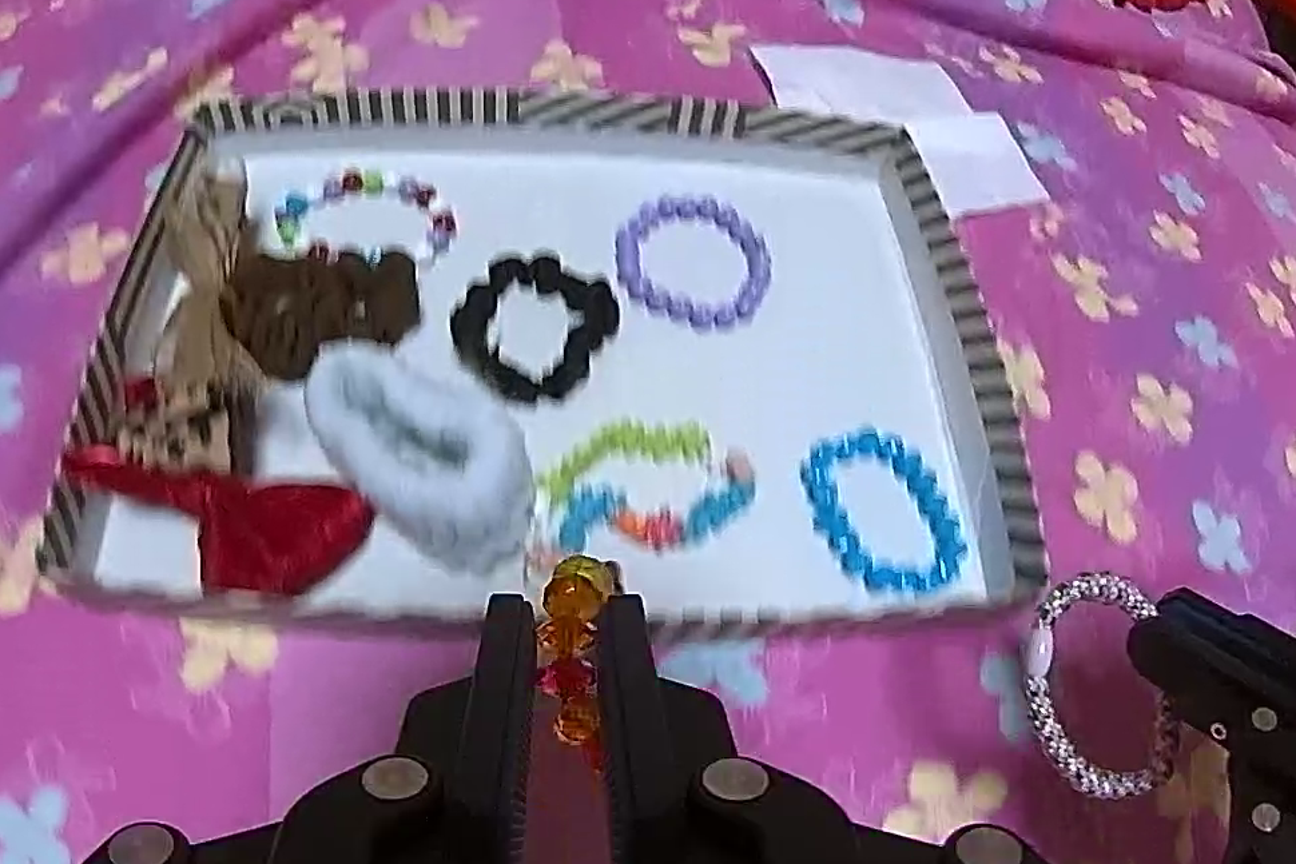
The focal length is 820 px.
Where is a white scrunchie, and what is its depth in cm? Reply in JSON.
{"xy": [432, 449], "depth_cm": 24.3}
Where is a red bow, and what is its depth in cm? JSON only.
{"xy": [275, 540], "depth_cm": 24.7}
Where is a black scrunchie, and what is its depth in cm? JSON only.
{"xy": [595, 317], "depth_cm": 31.0}
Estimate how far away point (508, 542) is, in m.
0.255
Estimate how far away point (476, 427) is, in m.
0.241
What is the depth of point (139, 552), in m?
0.260
